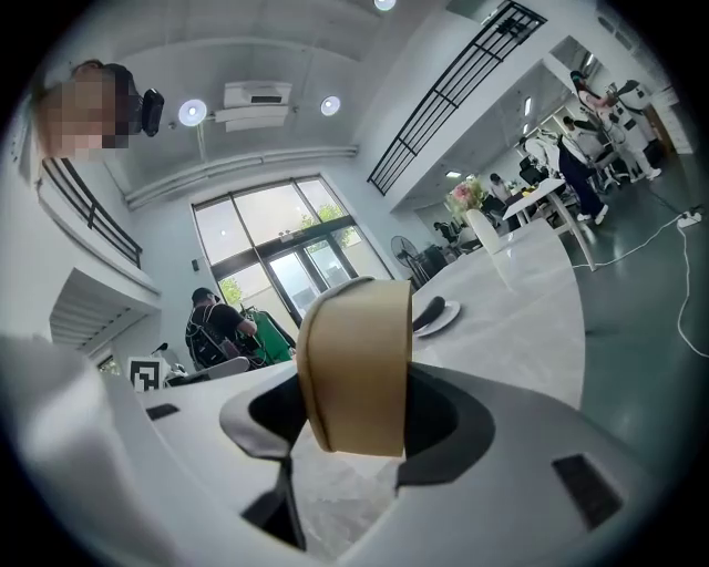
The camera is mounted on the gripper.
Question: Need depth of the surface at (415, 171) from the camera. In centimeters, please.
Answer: 338.2 cm

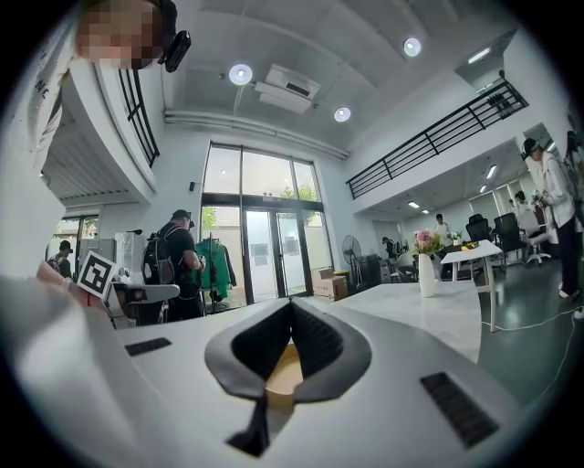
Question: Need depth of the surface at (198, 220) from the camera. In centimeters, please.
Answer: 237.5 cm

